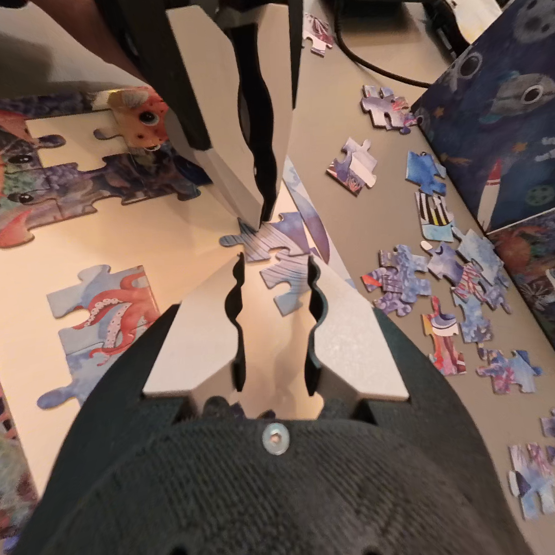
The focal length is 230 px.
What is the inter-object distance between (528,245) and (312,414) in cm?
24.1

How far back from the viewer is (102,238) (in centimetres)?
13.7

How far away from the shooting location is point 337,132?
0.208 m

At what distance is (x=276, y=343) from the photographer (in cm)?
15.0

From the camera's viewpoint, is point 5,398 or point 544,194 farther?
point 544,194

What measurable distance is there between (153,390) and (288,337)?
0.100m

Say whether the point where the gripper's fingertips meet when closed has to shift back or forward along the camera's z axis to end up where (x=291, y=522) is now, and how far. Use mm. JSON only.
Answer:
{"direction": "back", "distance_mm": 113}

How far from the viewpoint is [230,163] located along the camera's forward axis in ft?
0.365

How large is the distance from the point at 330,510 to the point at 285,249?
141 mm

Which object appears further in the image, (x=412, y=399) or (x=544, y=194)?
(x=544, y=194)

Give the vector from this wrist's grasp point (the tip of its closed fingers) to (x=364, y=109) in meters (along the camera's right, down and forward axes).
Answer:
(0.083, -0.146, 0.070)

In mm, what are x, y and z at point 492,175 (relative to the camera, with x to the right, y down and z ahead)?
(194, -92, 210)

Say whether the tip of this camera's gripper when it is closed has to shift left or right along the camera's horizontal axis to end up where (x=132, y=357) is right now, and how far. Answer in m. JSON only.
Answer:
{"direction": "left", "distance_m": 0.045}

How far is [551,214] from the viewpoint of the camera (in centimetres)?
19.1

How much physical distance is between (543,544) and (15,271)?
1.270ft

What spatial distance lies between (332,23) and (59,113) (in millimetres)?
268

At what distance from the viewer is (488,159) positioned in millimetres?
208

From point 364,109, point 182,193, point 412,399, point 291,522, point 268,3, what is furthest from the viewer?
point 364,109

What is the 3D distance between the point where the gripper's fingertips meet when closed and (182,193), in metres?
0.077

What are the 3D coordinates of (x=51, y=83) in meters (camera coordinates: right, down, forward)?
(-0.145, -0.124, 0.149)

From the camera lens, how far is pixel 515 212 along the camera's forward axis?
0.207m

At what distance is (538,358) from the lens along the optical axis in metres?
0.211

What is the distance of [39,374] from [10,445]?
0.031 meters

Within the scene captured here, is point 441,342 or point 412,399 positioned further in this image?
point 441,342

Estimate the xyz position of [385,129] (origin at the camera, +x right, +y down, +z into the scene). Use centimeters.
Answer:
(10.5, -14.4, 22.7)

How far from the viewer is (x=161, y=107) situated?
0.544ft

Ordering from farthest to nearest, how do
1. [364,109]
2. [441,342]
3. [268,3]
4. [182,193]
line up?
[364,109] > [441,342] > [182,193] > [268,3]
